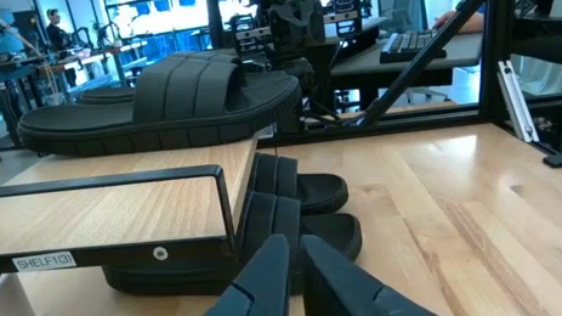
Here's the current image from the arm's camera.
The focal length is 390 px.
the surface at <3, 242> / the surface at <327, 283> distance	18.8 centimetres
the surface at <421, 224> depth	43.8 centimetres
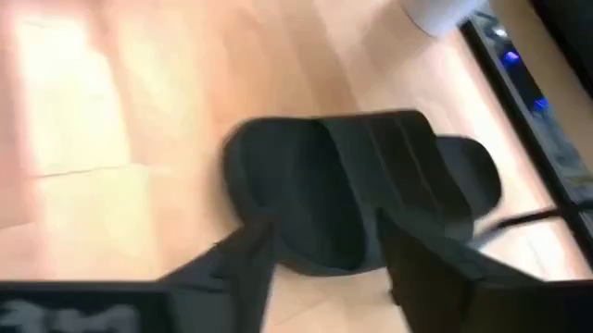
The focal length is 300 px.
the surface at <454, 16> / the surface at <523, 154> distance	22.4 centimetres
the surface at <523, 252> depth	33.9 centimetres
